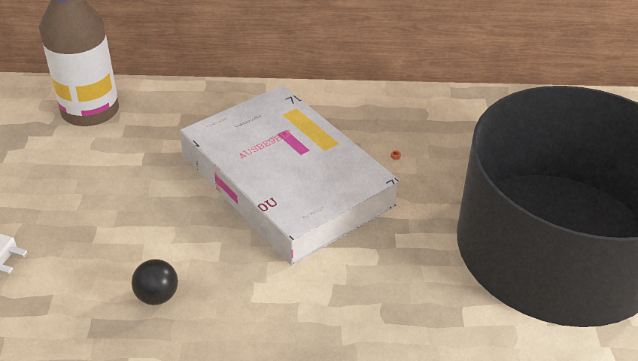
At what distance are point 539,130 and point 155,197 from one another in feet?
1.278

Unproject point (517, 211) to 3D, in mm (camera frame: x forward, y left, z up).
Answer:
(630, -159, -25)

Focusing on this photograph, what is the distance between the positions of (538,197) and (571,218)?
1.56 inches

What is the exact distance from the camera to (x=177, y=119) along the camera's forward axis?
87.9cm

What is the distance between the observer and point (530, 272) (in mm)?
659

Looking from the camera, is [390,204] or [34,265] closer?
[34,265]

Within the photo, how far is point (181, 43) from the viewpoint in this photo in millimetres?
1255

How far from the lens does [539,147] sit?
0.796m

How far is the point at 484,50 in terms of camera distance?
4.140 ft

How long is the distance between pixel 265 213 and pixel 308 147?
0.103 meters

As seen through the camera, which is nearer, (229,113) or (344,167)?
(344,167)

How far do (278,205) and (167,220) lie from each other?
0.115 meters

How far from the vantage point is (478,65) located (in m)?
1.282

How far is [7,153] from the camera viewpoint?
83.1cm

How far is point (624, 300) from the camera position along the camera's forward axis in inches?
26.18

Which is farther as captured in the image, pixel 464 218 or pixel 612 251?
pixel 464 218

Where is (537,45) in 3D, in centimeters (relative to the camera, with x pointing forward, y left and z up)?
(125.5, -34.9, 21.6)

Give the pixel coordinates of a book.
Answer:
[289, 172]
